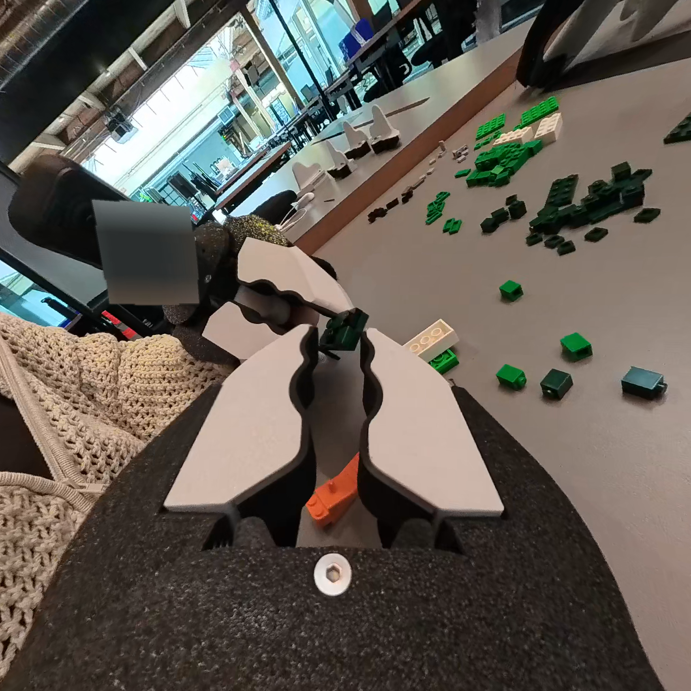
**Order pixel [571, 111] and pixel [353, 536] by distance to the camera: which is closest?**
pixel [353, 536]

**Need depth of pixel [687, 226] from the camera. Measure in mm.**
about 168 mm

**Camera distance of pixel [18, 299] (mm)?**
about 4271 mm

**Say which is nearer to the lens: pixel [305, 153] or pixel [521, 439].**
pixel [521, 439]

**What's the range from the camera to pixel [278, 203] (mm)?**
about 577 mm

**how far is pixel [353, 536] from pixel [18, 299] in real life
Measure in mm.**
about 6154 mm

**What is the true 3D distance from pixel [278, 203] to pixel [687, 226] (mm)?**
about 539 mm

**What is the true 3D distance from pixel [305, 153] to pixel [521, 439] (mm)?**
about 1340 mm

